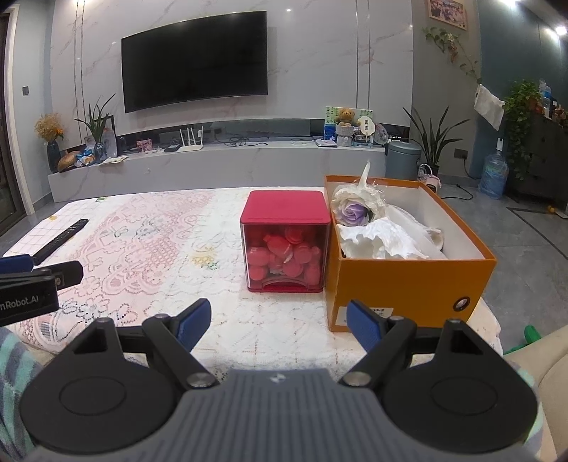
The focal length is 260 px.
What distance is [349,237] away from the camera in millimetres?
344

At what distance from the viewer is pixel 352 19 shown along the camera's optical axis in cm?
142.2

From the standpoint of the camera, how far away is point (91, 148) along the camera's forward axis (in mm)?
1852

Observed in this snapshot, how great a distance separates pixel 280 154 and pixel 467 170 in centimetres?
177.3

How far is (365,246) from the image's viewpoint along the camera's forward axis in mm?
317

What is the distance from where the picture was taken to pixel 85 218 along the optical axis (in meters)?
0.625

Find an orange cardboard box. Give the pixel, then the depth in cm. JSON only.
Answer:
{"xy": [408, 281], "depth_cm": 26.8}

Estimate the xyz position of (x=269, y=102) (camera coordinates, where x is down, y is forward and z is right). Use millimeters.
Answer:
(-1028, 1801, -82)

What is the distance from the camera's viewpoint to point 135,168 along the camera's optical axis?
1.827 metres

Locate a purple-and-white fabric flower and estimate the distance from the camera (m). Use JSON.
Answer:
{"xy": [353, 209], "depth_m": 0.382}

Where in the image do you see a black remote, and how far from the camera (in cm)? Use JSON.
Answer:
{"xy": [62, 238], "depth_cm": 50.8}

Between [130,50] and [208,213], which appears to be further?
[130,50]

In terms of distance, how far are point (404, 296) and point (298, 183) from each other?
167.5 centimetres

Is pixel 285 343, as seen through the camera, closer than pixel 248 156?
Yes

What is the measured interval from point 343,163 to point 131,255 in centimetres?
163.0

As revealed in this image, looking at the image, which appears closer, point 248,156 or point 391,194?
point 391,194

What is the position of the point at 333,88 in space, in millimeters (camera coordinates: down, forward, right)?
(-1131, 1732, 391)

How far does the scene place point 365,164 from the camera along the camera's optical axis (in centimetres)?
179.3

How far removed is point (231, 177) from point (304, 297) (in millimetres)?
1639

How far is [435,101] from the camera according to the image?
5.601 ft
